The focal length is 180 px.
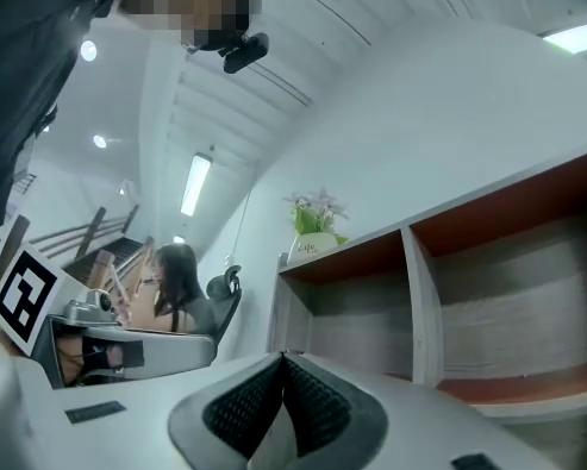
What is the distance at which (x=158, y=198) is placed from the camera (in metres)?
2.689

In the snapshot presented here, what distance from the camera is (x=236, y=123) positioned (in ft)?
5.996

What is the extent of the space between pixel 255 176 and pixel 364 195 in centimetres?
168.1

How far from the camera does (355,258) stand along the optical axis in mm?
321

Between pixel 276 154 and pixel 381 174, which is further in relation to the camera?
pixel 276 154

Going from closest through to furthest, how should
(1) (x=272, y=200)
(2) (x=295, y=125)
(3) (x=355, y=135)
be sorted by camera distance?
(3) (x=355, y=135), (1) (x=272, y=200), (2) (x=295, y=125)

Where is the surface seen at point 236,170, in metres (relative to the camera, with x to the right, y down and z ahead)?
(-0.769, -0.891, 2.353)

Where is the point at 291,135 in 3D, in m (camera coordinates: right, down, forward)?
(-0.016, -0.898, 1.530)

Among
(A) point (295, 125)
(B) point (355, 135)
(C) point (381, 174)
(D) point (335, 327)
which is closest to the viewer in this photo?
(D) point (335, 327)

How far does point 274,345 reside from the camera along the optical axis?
35.6 centimetres

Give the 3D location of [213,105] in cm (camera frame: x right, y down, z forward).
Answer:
(-82.6, -141.2, 163.8)

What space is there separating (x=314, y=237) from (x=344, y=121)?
0.742 m

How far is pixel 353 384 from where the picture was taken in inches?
2.40

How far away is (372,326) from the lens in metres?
0.321

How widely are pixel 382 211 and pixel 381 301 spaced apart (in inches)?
8.90

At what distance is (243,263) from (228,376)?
112.5 centimetres

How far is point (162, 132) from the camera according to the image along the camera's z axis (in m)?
1.732

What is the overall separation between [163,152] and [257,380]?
2.802m

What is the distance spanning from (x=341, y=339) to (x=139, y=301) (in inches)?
25.93

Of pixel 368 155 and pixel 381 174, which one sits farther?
pixel 368 155

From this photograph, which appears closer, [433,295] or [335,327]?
[433,295]

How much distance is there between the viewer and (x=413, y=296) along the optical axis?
6.99 inches

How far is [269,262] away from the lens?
33.21 inches
